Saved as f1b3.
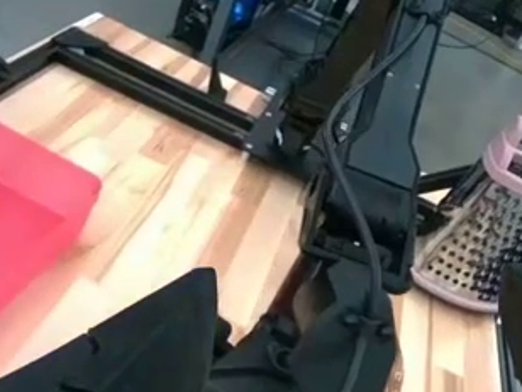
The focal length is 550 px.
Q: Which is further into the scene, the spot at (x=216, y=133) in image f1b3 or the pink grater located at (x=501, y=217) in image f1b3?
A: The spot at (x=216, y=133) in image f1b3.
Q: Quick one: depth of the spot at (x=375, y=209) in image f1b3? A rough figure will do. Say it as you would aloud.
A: Three hundred eighty millimetres.
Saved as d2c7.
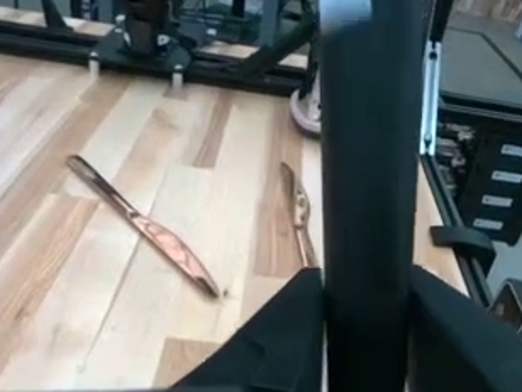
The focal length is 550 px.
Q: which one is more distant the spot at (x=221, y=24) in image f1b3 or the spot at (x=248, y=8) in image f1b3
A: The spot at (x=248, y=8) in image f1b3.
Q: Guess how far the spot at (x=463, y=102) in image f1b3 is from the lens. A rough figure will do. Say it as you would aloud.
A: Three thousand seven hundred twenty-two millimetres.
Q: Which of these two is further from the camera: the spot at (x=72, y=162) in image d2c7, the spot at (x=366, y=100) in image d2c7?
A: The spot at (x=72, y=162) in image d2c7.
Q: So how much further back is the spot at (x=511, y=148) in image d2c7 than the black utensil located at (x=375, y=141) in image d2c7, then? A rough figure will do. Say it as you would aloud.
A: Six hundred seventy-six millimetres.
